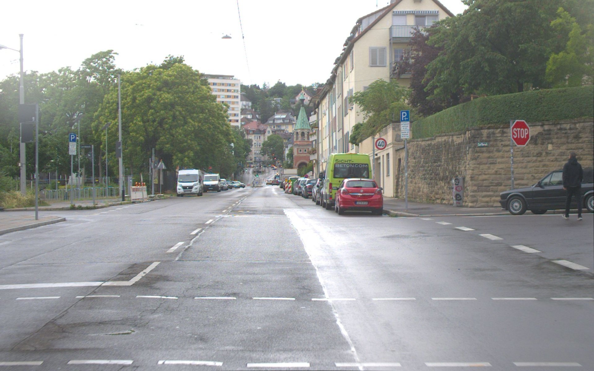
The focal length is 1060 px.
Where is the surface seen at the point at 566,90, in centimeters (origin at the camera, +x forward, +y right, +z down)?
(3965, 1015, -340)

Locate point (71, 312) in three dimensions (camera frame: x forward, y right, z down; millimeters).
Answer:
(11502, -2420, 1408)

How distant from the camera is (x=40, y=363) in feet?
27.9

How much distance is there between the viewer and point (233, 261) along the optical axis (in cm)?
1804

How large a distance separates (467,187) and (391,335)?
3138 centimetres

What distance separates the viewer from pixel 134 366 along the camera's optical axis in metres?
8.40

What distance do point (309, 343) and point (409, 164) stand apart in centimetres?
5349

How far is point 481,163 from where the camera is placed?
39745mm

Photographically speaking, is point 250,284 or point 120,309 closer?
point 120,309

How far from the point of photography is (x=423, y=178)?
180 ft

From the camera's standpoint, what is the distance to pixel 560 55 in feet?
129

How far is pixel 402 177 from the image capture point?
63.5 metres

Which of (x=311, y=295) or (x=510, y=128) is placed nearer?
(x=311, y=295)

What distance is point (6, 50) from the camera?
5982cm

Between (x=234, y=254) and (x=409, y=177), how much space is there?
43967mm

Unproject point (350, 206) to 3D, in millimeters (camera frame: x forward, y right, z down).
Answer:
(39993, 2113, 929)

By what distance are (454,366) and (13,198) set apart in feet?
172

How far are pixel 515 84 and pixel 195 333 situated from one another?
108 feet

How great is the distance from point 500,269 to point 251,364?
8.79 metres

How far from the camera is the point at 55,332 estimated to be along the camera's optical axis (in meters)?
10.0

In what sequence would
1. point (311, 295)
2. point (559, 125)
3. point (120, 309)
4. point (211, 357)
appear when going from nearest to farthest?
point (211, 357), point (120, 309), point (311, 295), point (559, 125)

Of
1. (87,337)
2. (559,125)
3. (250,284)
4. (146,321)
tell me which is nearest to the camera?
(87,337)

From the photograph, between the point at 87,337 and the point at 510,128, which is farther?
the point at 510,128
